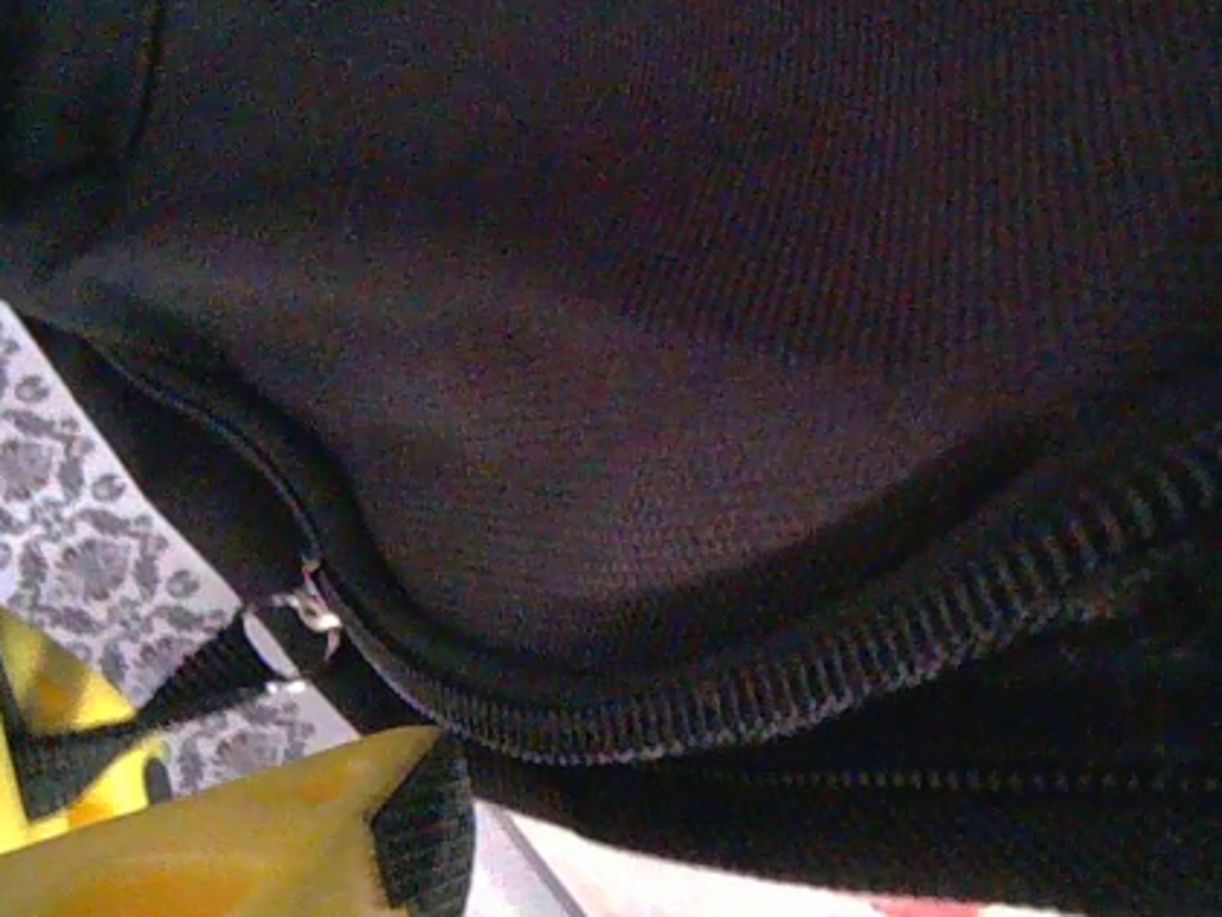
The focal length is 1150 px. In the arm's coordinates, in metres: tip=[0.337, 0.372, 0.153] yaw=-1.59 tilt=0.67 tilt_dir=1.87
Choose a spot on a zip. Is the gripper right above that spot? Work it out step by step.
Zip: pixel (799, 689)
Spot straight below the gripper: (777, 783)
Offset right in the image ≈ 0.001 m
Offset up in the image ≈ 0.012 m
Image right, in the arm's axes = (cos(yaw), sin(yaw)) = (cos(-1.59), sin(-1.59)) = (-0.019, -1.000)
Image up, in the arm's axes = (-sin(yaw), cos(yaw)) = (1.000, -0.019)
Move = offset right × image right + offset up × image up = 0.001 × (-0.019, -1.000) + 0.012 × (1.000, -0.019) = (0.012, -0.001) m
Goal = tip + move = (0.337, 0.372) + (0.012, -0.001) = (0.349, 0.371) m
Distance to move = √(0.012² + (-0.001)²) = 0.012 m
Lined up (within 0.02 m)? 0.012 < 0.02, so yes
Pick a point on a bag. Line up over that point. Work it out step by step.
Bag: pixel (907, 236)
Spot straight below the gripper: (777, 783)
Offset right in the image ≈ -0.008 m (measured in the arm's xy plane; from this camera angle, the point appears right of the landing spot)
Offset up in the image ≈ 0.036 m
Image right, in the arm's axes = (cos(yaw), sin(yaw)) = (cos(-1.59), sin(-1.59)) = (-0.019, -1.000)
Image up, in the arm's axes = (-sin(yaw), cos(yaw)) = (1.000, -0.019)
Move = offset right × image right + offset up × image up = -0.008 × (-0.019, -1.000) + 0.036 × (1.000, -0.019) = (0.036, 0.007) m
Goal = tip + move = (0.337, 0.372) + (0.036, 0.007) = (0.373, 0.379) m
Distance to move = √(0.036² + 0.007²) = 0.037 m
Lined up before moving (within 0.02 m)? 0.037 ≥ 0.02, so no
